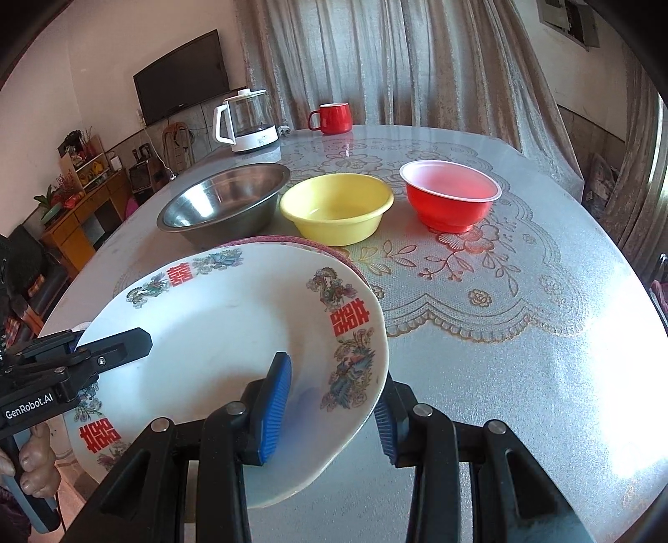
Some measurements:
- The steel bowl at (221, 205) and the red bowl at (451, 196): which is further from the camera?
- the steel bowl
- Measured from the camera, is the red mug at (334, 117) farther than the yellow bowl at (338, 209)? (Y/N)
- Y
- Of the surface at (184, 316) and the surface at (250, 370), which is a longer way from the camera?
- the surface at (184, 316)
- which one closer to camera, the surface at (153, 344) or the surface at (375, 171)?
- the surface at (153, 344)
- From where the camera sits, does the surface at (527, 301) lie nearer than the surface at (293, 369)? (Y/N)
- N
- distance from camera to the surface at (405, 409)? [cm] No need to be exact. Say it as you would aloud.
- eight centimetres
